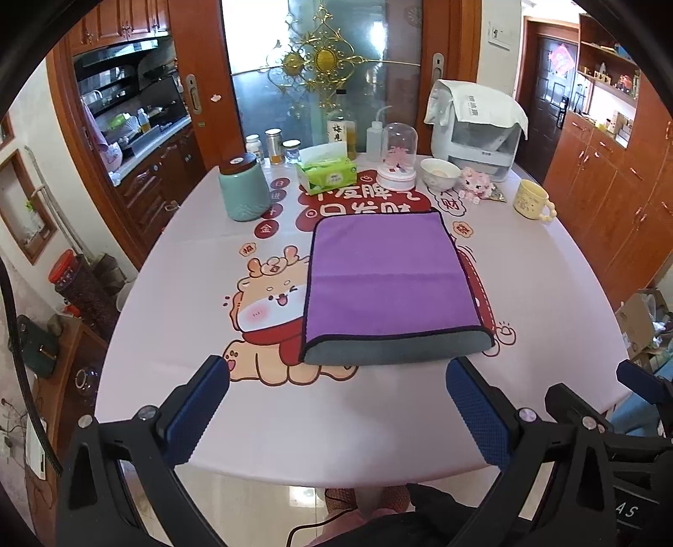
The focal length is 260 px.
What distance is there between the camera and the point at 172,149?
55.65 inches

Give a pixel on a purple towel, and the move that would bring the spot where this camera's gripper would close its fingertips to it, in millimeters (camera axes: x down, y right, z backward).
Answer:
(387, 277), offset (-48, 92, -314)

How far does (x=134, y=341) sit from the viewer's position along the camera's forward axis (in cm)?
37.8

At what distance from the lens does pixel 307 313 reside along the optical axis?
40.6 cm

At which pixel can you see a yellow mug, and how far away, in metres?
[532, 202], 0.519 metres

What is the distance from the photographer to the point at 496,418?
0.065 meters

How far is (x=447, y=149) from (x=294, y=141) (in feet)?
1.522

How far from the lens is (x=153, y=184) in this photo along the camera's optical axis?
1.276 metres

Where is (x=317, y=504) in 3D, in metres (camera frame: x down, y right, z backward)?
(0.850, -0.068, -0.736)

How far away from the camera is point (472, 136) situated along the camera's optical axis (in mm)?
582

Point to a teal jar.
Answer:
(244, 189)

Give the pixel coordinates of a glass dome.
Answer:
(398,157)

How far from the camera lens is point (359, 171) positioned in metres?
0.704

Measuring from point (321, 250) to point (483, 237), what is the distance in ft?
1.204

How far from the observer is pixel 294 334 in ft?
1.271

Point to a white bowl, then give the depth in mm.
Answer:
(441, 173), 613 mm

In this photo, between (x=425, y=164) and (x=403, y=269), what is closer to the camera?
(x=403, y=269)

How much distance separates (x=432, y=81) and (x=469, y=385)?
88.5 cm

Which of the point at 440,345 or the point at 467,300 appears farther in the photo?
the point at 467,300

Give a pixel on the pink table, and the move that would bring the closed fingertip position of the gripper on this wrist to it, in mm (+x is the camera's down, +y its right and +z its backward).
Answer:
(336, 420), offset (142, 3, -175)

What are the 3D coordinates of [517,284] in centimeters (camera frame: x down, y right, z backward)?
(-0.2, 37.0, -42.8)

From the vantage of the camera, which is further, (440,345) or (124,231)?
(124,231)

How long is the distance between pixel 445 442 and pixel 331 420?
158mm
